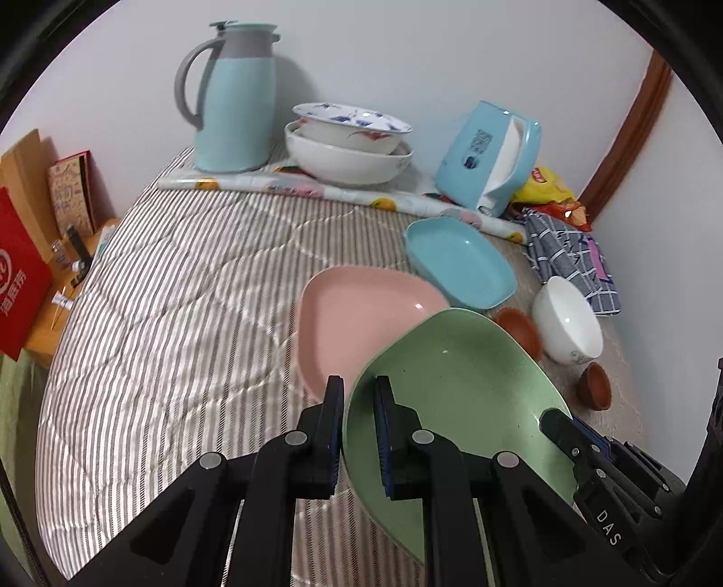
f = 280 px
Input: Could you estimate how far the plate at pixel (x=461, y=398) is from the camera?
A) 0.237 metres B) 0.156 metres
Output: B
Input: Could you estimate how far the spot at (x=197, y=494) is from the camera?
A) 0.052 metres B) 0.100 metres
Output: A
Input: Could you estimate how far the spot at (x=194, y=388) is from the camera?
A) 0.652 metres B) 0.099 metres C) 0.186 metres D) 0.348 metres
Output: C
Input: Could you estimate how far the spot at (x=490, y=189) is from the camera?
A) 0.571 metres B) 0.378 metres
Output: B
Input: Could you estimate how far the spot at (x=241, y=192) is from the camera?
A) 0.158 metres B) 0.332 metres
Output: B
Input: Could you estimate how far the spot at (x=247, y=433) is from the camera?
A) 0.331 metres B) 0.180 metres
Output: B
